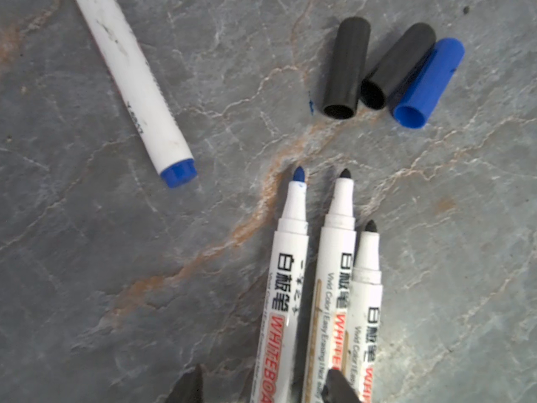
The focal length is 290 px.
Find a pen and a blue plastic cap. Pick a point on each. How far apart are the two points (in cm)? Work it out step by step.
Pen: at (289, 254), depth ≈ 10.9 cm
Blue plastic cap: at (413, 110), depth ≈ 12.4 cm
Difference across the image ≈ 7.9 cm
Depth difference = 12.4 - 10.9 = 1.5 cm
Total distance = √(difference across the image² + depth difference²) = √(7.9² + 1.5²) = 8.0 cm
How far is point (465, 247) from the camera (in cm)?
13.2
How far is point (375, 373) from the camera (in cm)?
12.7
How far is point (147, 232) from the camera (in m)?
0.114
